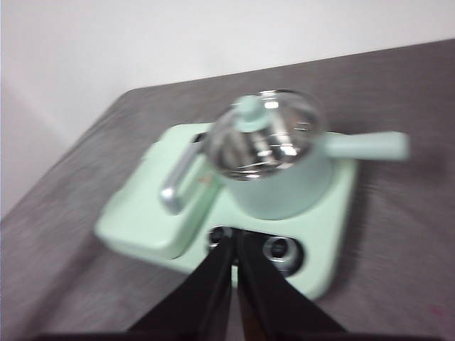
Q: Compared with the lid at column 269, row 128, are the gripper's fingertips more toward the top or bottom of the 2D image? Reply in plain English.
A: The gripper's fingertips are closer to the bottom edge than the lid at column 269, row 128.
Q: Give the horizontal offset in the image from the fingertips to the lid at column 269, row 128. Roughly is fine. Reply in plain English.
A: About 43 millimeters to the right, I think.
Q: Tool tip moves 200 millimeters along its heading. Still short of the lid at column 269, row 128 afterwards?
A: Yes.
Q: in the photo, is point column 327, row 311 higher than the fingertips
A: No.
